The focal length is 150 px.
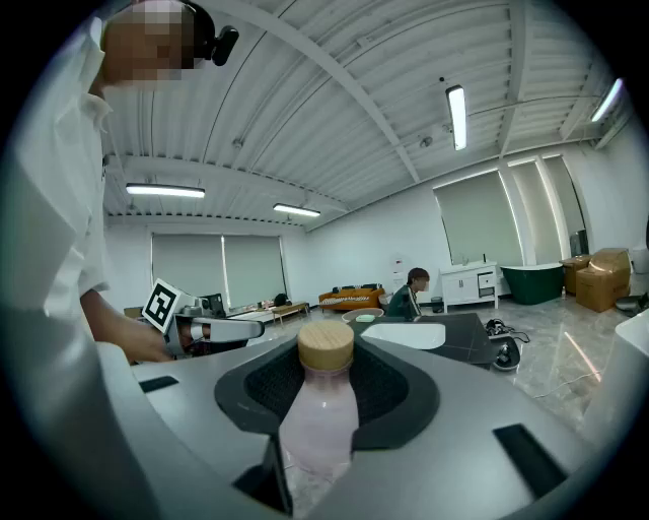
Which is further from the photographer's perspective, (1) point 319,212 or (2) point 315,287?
(2) point 315,287

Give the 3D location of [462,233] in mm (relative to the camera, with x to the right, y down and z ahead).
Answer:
(2850, -560, 2547)

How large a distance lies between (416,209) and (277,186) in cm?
303.8

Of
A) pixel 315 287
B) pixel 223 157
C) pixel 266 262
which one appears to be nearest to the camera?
pixel 223 157

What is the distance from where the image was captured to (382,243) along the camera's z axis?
12.164 feet

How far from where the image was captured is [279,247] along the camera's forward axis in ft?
15.736

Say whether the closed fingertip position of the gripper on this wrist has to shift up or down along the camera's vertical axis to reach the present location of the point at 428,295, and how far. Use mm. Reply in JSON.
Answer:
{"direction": "down", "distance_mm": 732}

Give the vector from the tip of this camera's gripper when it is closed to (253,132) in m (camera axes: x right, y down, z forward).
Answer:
(-0.892, -1.615, 1.344)

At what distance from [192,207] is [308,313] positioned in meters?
4.111

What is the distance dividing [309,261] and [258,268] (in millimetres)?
1782

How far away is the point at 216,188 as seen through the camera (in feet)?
7.613

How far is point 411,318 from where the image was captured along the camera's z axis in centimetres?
84.4

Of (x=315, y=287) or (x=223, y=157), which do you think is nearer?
(x=223, y=157)

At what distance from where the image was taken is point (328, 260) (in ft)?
15.993

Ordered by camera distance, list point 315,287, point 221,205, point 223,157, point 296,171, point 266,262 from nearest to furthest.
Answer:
point 223,157 < point 296,171 < point 221,205 < point 266,262 < point 315,287

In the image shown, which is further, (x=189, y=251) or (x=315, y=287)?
(x=315, y=287)

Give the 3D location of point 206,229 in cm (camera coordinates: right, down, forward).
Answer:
(-306.9, -79.1, 329.6)

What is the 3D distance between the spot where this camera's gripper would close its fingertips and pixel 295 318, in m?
4.361

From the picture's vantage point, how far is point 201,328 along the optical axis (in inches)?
7.25

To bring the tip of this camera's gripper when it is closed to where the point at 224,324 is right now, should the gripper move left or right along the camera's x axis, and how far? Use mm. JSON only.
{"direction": "left", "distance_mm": 150}

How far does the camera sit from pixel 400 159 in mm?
2375

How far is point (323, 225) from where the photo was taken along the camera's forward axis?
494.3 centimetres

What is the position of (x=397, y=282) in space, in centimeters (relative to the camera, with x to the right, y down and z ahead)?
(158.9, 51.6, 324.5)

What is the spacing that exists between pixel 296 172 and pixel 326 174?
553 millimetres

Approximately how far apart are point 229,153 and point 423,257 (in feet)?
13.293

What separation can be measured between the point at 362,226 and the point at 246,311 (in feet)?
12.884

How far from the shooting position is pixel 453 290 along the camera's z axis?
2.282 metres
